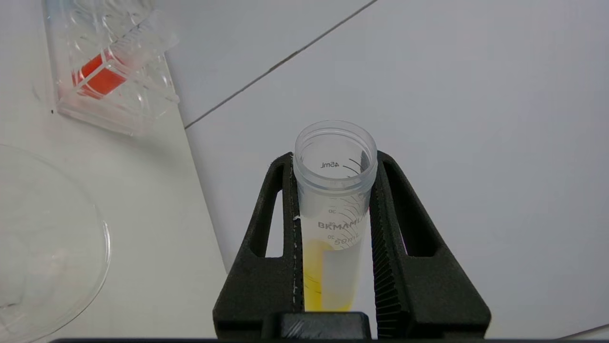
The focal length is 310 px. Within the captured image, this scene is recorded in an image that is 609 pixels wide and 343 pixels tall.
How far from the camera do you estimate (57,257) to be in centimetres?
22.1

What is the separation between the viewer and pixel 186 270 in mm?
324

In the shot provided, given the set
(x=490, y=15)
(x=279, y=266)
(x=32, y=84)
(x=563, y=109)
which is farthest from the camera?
(x=490, y=15)

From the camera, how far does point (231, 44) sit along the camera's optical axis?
0.457 m

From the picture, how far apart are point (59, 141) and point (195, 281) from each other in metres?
0.182

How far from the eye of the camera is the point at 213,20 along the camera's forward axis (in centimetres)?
47.8

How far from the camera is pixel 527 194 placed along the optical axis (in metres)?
0.289

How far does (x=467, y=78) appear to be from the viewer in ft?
1.070

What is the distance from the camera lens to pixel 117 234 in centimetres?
27.3

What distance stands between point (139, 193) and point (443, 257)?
0.305 m

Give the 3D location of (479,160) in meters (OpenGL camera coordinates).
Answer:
(0.173, 0.015, -0.309)

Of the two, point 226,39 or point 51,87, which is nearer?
point 51,87

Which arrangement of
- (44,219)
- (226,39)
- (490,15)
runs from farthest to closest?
(226,39) → (490,15) → (44,219)

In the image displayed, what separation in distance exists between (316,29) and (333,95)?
0.099 metres

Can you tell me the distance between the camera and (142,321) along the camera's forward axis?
0.255 m

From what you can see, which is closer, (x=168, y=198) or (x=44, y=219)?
(x=44, y=219)

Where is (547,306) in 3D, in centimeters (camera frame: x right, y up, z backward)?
(21.1, -11.4, -26.9)

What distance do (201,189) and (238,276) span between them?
1.096ft

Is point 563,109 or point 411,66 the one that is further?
point 411,66

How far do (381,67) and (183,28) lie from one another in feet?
1.113

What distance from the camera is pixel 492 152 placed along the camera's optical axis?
0.306 meters

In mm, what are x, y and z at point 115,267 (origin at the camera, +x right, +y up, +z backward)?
(-159, -77, -256)

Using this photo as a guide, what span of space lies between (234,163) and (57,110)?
0.644ft
